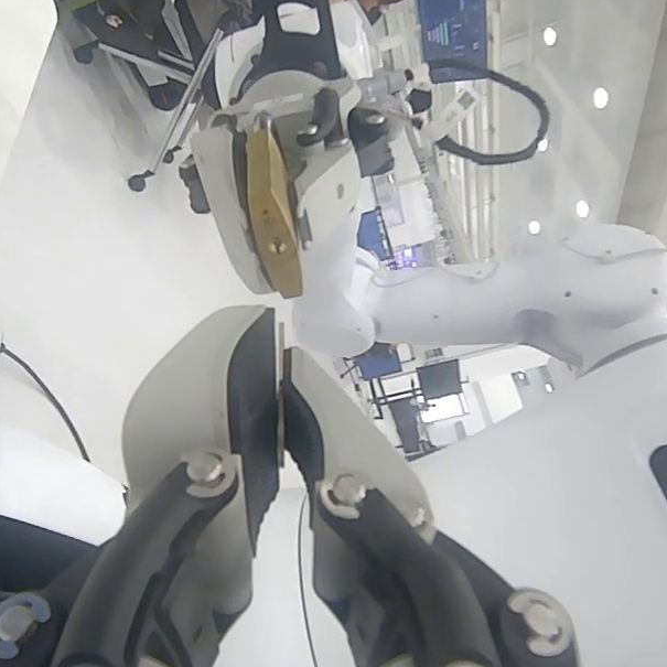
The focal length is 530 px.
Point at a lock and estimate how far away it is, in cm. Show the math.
Pixel: (271, 206)
Endpoints: (256, 129), (285, 297)
Span in pixels = √((285 − 256)² + (297 − 129)²) = 170 px
Actual span ≈ 5.3 cm
Distance = focal length × actual span ÷ span in pixels = 530 × 5.3 ÷ 170 = 16.5 cm
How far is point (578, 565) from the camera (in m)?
0.333
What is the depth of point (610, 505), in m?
0.339
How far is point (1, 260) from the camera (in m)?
1.255
